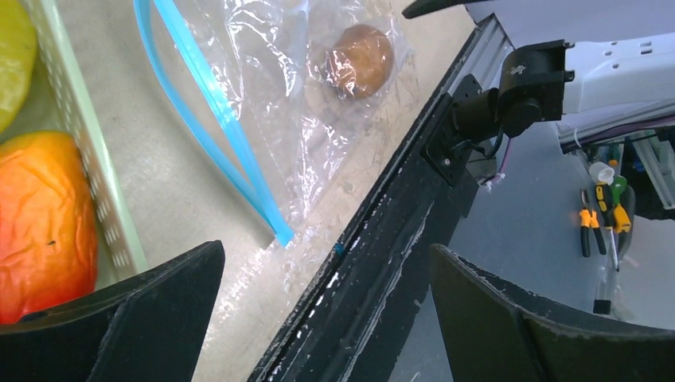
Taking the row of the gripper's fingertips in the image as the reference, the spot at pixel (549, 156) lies above it.
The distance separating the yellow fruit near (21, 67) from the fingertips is 198 millimetres.
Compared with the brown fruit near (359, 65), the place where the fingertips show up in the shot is lower.
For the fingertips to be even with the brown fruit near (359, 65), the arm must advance 250 millimetres.
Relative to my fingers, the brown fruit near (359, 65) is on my right.
